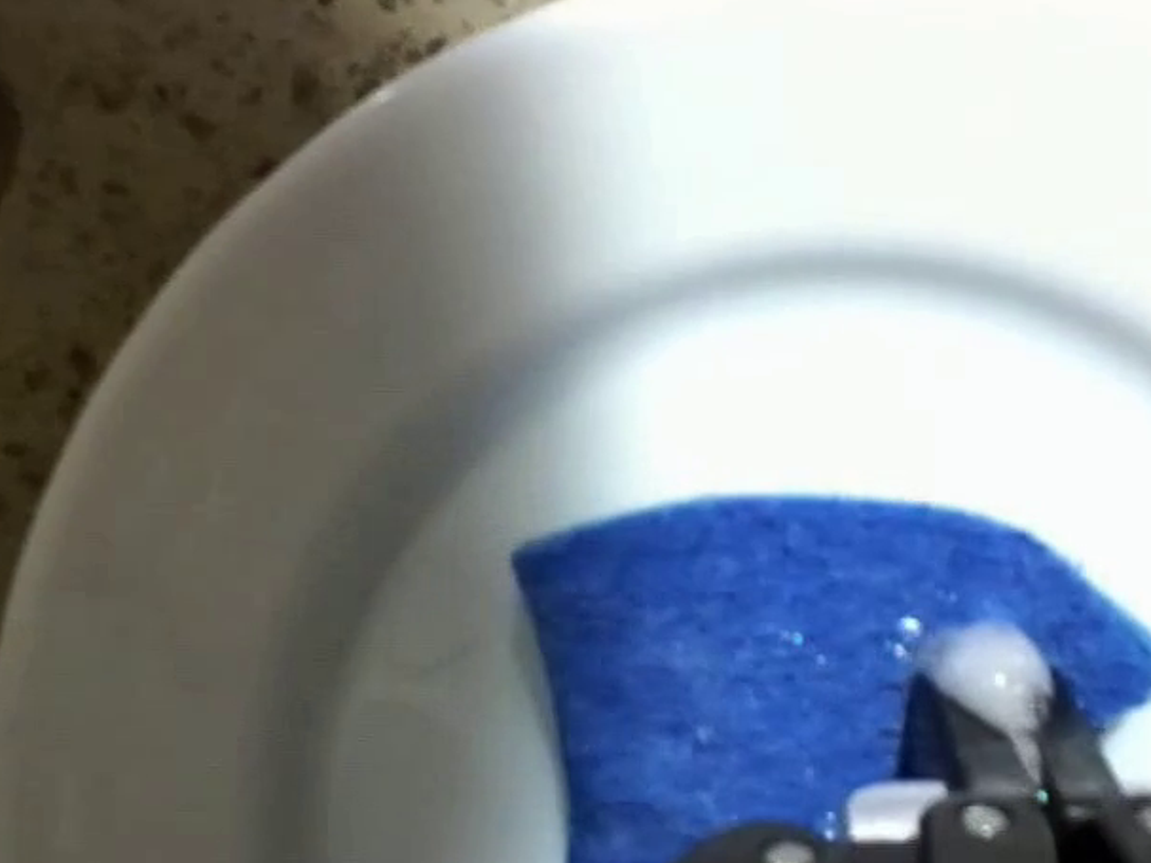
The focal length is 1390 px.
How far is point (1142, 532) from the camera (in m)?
0.181
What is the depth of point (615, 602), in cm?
17.5
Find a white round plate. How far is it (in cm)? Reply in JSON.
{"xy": [839, 95], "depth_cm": 16.6}
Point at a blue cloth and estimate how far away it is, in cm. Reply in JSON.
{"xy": [723, 683], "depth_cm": 17.3}
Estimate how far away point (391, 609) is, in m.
0.180
